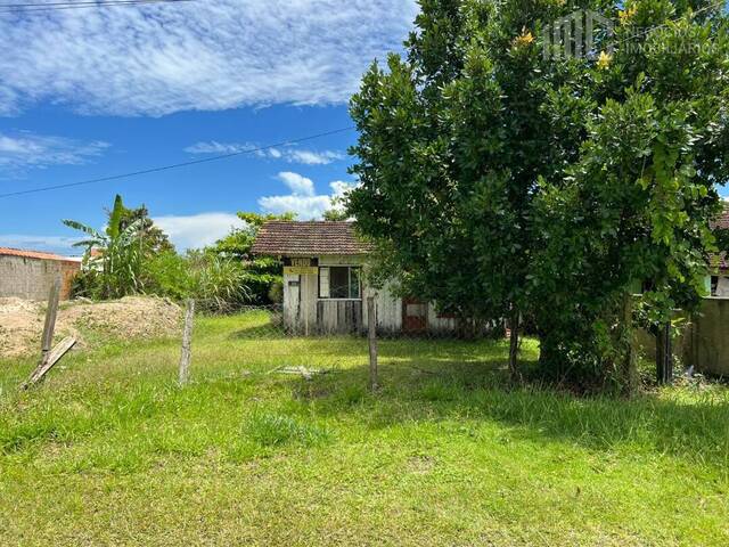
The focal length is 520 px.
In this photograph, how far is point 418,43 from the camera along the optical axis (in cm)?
787

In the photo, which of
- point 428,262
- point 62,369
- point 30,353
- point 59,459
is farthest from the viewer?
point 30,353

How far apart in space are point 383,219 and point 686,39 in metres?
4.43

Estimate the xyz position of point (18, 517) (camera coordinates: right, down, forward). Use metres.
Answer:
(-2.52, 1.78, 3.78)

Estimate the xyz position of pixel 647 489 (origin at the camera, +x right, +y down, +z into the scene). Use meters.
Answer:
(2.26, 1.73, 4.15)

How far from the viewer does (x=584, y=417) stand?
561cm

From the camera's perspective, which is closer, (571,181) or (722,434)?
(722,434)

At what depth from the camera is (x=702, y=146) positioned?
261 inches

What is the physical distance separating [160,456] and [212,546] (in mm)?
1712

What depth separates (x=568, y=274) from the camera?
20.1 feet

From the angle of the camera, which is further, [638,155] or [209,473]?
[638,155]

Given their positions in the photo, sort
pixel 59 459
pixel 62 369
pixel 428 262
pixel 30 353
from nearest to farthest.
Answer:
pixel 59 459 < pixel 428 262 < pixel 62 369 < pixel 30 353

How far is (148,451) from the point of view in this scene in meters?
4.93

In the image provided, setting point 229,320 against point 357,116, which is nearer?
point 357,116

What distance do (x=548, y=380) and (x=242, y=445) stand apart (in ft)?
15.8

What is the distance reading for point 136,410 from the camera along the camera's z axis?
5.89 m

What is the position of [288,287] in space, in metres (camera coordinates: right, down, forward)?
(-2.30, 0.43, 15.77)

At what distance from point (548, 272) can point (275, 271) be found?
60.7ft

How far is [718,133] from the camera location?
639 centimetres

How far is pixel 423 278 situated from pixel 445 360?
3.63 metres

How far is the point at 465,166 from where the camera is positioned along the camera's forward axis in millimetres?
6824

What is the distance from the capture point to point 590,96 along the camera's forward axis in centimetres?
666

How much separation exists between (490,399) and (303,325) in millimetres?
9689
